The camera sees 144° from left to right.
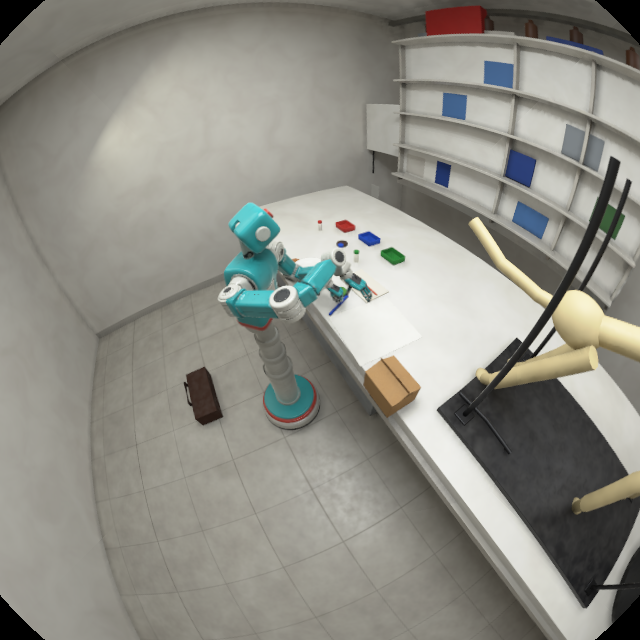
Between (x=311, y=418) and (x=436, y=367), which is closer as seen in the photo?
(x=436, y=367)

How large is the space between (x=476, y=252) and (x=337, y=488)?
9.160ft

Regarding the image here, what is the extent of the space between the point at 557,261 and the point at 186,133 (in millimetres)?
3077

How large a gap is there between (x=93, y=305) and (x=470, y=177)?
396.6cm

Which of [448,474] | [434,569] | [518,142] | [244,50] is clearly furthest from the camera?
[244,50]

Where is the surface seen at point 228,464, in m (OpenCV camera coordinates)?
(-0.617, 0.975, 1.449)

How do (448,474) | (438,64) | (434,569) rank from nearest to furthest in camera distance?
(448,474) < (434,569) < (438,64)

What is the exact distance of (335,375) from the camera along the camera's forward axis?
1.897 meters

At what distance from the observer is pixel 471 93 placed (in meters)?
1.128

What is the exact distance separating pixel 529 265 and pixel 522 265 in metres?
0.088

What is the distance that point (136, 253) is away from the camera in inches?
81.69

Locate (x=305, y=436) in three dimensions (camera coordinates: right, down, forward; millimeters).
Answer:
(-97, 781, 1582)

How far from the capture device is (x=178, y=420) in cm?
167.0

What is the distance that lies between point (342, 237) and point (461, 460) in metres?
1.389

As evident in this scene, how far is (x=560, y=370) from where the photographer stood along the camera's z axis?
16.34 inches

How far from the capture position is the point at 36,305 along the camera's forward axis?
126.6 cm

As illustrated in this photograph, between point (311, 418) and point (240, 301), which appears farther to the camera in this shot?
point (311, 418)

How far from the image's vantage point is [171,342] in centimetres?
222.7

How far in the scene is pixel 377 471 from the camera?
1379mm

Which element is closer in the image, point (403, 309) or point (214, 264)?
point (403, 309)

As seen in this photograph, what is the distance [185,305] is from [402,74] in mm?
3286

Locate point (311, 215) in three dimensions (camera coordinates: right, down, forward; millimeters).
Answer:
(-66, -806, 1850)

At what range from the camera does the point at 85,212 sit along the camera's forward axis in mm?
1507
